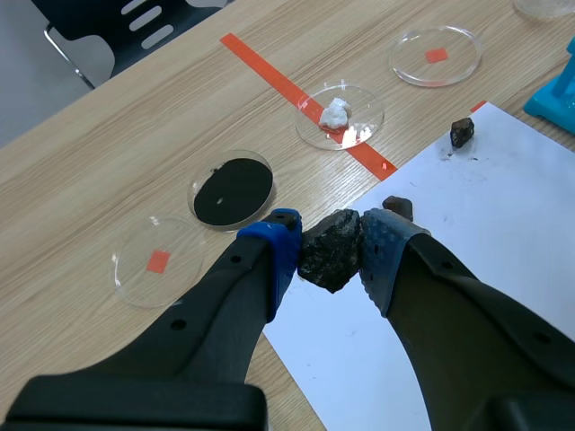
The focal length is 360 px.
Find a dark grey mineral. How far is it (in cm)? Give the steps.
Location: (330, 259)
Endpoints: (326, 288), (337, 211)
Apparent size = sqrt((337 - 326)**2 + (288 - 211)**2) = 78 px
Real size ~ 2.9 cm
Depth = focal length * real size / apparent size = 360 * 2.9 / 78 = 13.4 cm
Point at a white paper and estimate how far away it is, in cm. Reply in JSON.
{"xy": [496, 199], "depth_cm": 28.6}
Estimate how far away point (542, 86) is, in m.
0.331
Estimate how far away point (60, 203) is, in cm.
38.8
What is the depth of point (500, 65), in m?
0.353
